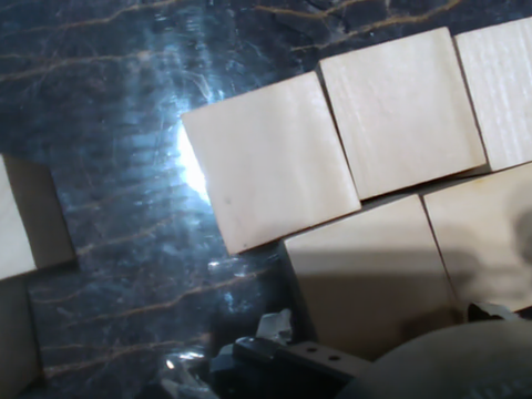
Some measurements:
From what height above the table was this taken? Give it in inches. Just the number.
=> 10.3
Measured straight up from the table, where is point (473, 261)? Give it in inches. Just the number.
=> 2.2
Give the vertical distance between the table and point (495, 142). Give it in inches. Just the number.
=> 2.3
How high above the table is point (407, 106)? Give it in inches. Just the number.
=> 2.3
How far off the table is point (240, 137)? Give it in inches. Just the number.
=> 2.3
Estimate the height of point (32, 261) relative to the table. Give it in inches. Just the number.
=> 2.0
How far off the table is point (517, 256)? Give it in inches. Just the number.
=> 2.2
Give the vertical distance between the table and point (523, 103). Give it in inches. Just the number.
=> 2.2
